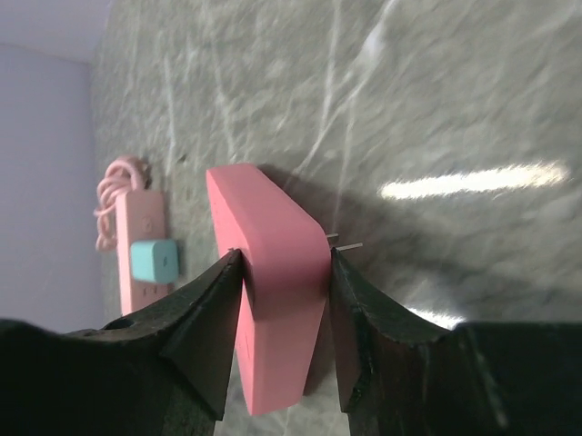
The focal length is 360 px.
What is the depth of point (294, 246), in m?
0.133
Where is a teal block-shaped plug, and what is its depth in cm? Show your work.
Pixel: (155, 258)
Opposite edges: (131, 262), (177, 262)
Apparent span = 177 - 131 = 46 px
Real span ~ 4.8 cm
Depth = focal length * real span / apparent span = 360 * 4.8 / 46 = 37.6 cm
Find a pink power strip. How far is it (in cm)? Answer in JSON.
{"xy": [140, 222], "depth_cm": 37.9}
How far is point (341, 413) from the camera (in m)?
0.091
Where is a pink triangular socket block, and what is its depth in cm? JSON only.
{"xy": [282, 241], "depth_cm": 13.3}
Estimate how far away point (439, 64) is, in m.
0.139
